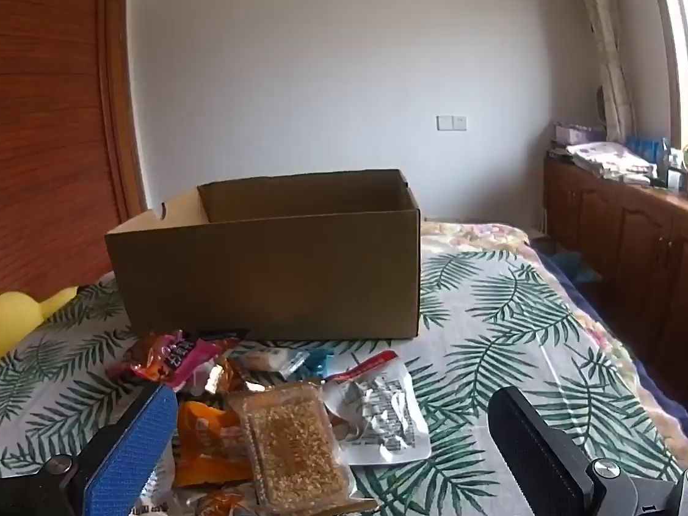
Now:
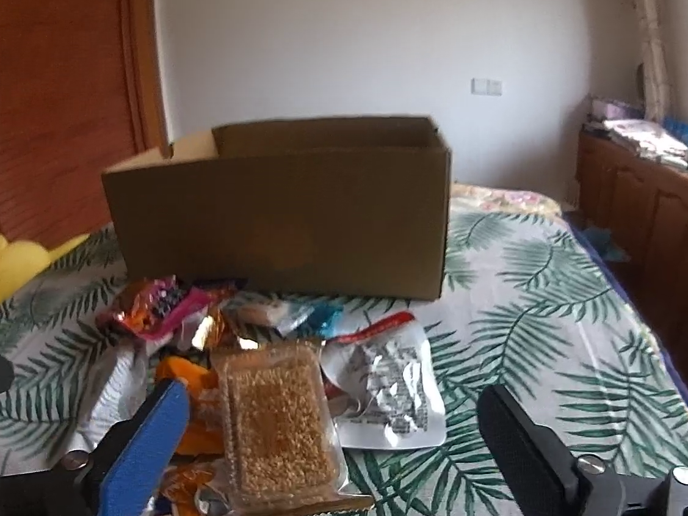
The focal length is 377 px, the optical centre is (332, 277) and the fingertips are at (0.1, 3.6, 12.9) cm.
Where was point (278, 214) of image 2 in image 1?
[272, 272]
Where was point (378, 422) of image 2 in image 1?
[374, 442]
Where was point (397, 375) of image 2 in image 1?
[387, 404]
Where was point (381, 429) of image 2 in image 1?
[377, 448]
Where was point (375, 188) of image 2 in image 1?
[355, 247]
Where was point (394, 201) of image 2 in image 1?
[372, 257]
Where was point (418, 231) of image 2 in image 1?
[395, 281]
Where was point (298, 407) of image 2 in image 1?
[309, 435]
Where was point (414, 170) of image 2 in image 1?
[388, 228]
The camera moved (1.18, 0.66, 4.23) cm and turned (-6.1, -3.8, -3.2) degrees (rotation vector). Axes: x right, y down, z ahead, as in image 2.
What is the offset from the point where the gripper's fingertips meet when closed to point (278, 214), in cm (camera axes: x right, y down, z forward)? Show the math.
Same point in image 1: (272, 272)
Lens distortion: small
With the camera's turn undone = (272, 272) rotated by (6.1, 3.8, 3.2) degrees = (299, 229)
Parallax in x = 299 - 278 = 21 px
Pixels from centre = 299 - 332 = -33 px
Depth = (focal length × move right - pixels from centre × move ahead) / parallax = (377 × 1.18 - (-33) × 4.23) / 21 = (444.86 - (-139.59)) / 21 = 584.45 / 21 = 27.8 cm
Right of the camera ≈ -4.1 cm
Down from the camera ≈ -4.8 cm
From the fingertips = (right, down, depth) - fingertips = (-4.1, -4.8, 27.8) - (0.1, 3.6, 12.9) = (-4.2, -8.4, 14.9) cm
If I closed now, would that point be between the fingertips? no
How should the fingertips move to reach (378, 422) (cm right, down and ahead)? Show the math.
Same point in image 1: (374, 442)
Lens distortion: too large to triangulate
Depth by eye ≈ 18.3 cm
Right of the camera ≈ 2.3 cm
Down from the camera ≈ 7.5 cm
From the fingertips = (right, down, depth) - fingertips = (2.3, 7.5, 18.3) - (0.1, 3.6, 12.9) = (2.2, 3.9, 5.4) cm
If I closed now, would that point be between the fingertips? no
